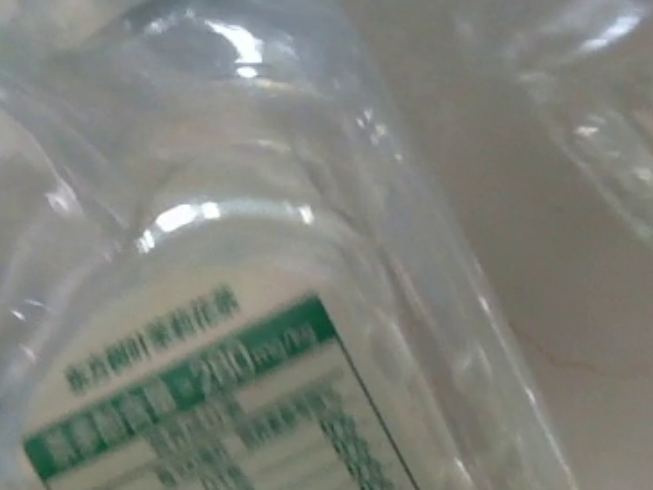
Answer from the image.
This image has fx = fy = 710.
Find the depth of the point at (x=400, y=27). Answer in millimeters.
104 mm

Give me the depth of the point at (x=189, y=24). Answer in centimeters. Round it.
10 cm

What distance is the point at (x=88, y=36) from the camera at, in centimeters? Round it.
10 cm

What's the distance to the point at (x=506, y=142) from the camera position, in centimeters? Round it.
11 cm

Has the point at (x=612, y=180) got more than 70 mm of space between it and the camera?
Yes

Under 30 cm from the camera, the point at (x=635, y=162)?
Yes

